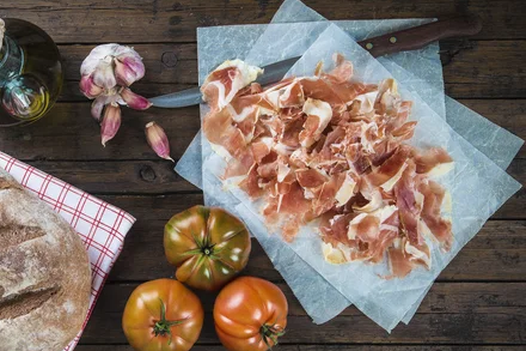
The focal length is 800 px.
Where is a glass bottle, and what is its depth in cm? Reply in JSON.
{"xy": [0, 65], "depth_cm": 65.8}
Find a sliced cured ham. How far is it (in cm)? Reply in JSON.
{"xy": [331, 162], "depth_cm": 70.3}
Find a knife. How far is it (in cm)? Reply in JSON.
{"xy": [368, 44], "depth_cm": 75.0}
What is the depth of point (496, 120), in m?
0.776
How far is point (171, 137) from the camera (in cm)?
77.3
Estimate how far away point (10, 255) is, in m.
0.644
